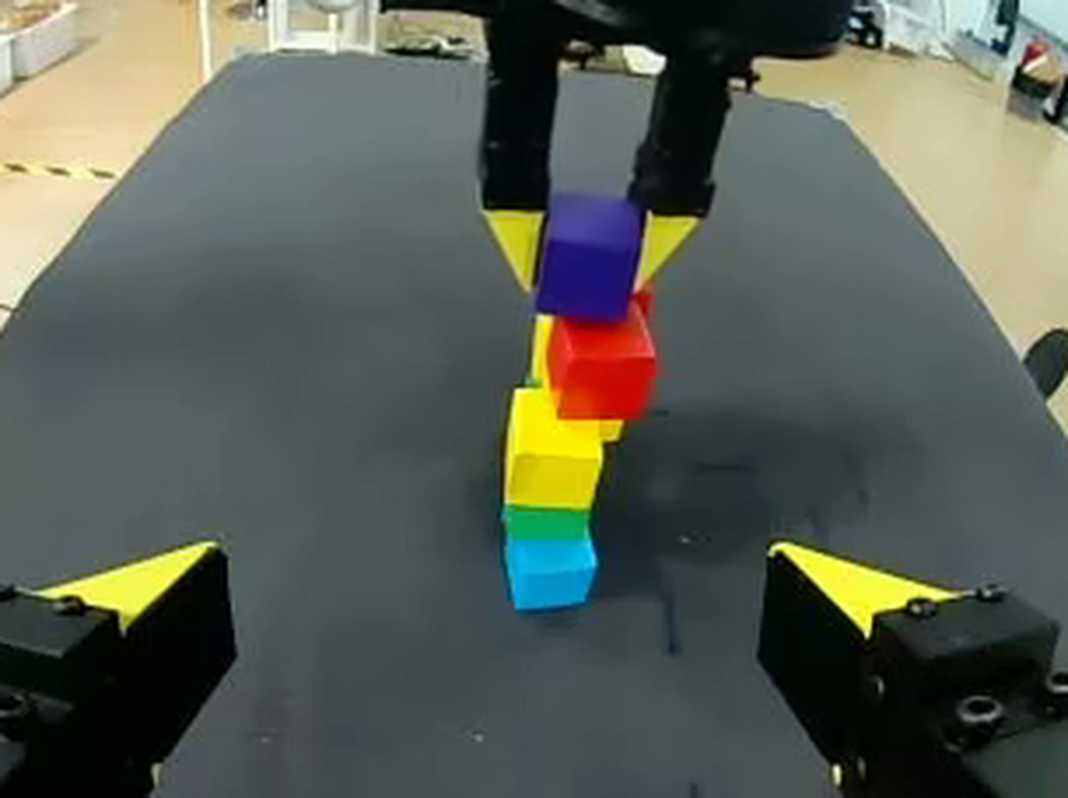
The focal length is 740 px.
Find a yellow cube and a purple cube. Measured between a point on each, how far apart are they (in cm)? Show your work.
Yellow cube: at (551, 470), depth ≈ 24.7 cm
Purple cube: at (590, 243), depth ≈ 22.7 cm
Gap across the image ≈ 7.6 cm
Depth gap = 24.7 - 22.7 = 2.0 cm
Straight-line distance = √(gap across the image² + depth gap²) = √(7.6² + 2.0²) = 7.9 cm
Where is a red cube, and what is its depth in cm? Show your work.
Pixel: (597, 358)
Opposite edges: (551, 362), (656, 362)
Apparent size = 656 - 551 = 105 px
Real size ≈ 3.4 cm
Depth = focal length × real size / apparent size = 740 × 3.4 / 105 = 24.0 cm
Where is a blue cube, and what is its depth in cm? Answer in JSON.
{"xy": [551, 568], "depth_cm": 27.0}
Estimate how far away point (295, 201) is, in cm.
51.6
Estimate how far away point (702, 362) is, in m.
0.420
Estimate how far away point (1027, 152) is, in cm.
299.9
